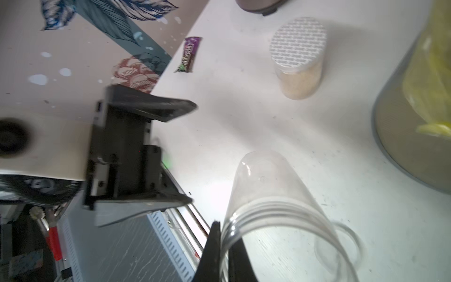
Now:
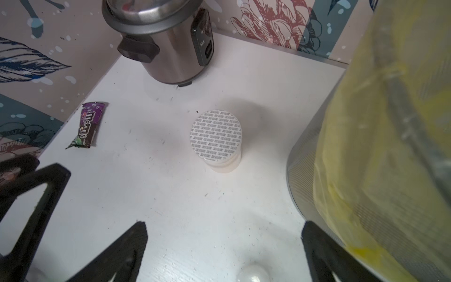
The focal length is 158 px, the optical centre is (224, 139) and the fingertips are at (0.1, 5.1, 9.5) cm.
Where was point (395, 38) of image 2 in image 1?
out of view
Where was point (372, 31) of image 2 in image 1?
out of view
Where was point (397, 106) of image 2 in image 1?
out of view
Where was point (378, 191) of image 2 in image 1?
out of view
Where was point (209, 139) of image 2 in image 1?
[289, 47]
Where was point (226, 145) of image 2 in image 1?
[305, 52]
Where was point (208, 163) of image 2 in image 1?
[284, 70]
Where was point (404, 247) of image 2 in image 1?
out of view
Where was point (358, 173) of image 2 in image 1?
out of view
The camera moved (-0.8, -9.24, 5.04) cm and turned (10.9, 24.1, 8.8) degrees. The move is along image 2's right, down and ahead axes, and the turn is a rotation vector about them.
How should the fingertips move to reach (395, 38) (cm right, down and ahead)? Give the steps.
Same point in image 1: out of view, so can't triangulate
Depth ≈ 8.4 cm
Right of the camera ≈ 9.2 cm
Down from the camera ≈ -5.0 cm
From the fingertips = (right, down, depth) - fingertips = (9.2, -5.0, 8.4) - (0.1, 5.1, 9.5) = (9.1, -10.1, -1.1) cm
If I closed now, would that point be between the fingertips? no
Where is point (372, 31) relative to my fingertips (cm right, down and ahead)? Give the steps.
Same point in image 1: out of view, so can't triangulate
Depth ≈ 9.8 cm
Right of the camera ≈ 9.2 cm
Down from the camera ≈ -6.3 cm
From the fingertips = (right, down, depth) - fingertips = (9.2, -6.3, 9.8) - (0.1, 5.1, 9.5) = (9.1, -11.4, 0.3) cm
If I closed now, would that point be between the fingertips? no
